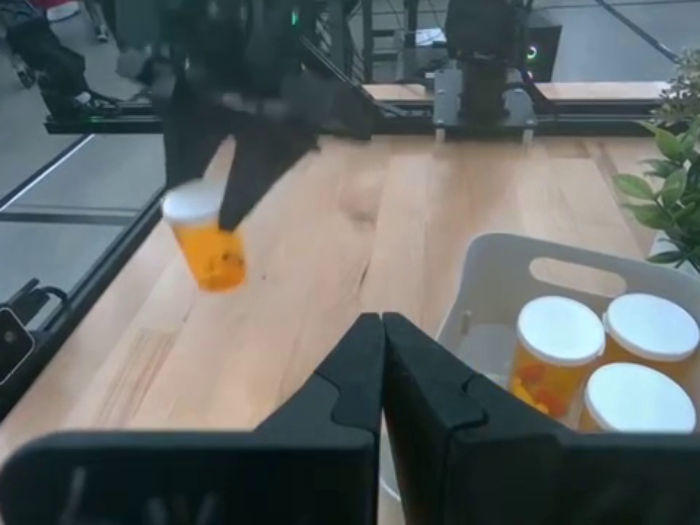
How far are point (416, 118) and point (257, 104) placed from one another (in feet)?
1.388

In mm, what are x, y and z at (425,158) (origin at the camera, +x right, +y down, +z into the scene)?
(95, -133, 609)

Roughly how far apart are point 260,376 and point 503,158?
41.7 centimetres

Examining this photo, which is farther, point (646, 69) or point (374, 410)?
point (646, 69)

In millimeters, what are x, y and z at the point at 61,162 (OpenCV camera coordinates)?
(-1626, -564, 2627)

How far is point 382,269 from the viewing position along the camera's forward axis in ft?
1.432

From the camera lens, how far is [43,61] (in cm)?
67.2

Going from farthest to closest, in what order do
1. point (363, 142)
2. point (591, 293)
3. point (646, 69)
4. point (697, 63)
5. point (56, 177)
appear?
point (646, 69)
point (56, 177)
point (363, 142)
point (697, 63)
point (591, 293)

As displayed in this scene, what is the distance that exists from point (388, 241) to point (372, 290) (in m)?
0.074

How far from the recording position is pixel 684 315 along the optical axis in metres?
0.269

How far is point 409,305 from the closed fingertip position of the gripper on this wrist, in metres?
0.290

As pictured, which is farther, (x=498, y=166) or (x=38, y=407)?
(x=498, y=166)

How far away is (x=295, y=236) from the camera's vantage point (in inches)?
19.02

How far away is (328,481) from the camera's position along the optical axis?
3.5 cm

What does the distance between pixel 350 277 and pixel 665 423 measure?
25.9 cm

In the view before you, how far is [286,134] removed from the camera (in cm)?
28.2

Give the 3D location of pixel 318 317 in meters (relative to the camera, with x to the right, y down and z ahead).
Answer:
(-0.026, 0.045, 0.391)

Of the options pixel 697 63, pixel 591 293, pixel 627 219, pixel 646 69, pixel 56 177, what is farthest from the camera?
pixel 646 69

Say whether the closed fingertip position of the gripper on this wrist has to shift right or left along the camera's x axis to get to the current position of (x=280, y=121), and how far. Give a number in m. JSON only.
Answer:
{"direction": "left", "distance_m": 0.048}

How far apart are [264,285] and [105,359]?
0.141 m

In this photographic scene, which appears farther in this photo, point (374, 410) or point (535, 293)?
point (535, 293)

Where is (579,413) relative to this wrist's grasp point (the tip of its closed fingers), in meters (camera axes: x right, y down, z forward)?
(0.117, 0.063, 0.150)

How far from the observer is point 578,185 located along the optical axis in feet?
1.754

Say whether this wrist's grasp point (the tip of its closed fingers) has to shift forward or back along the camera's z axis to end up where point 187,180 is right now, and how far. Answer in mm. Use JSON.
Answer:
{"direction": "forward", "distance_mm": 201}

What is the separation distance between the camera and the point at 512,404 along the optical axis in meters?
0.066

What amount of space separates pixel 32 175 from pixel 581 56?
3338 mm

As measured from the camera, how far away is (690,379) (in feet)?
0.834
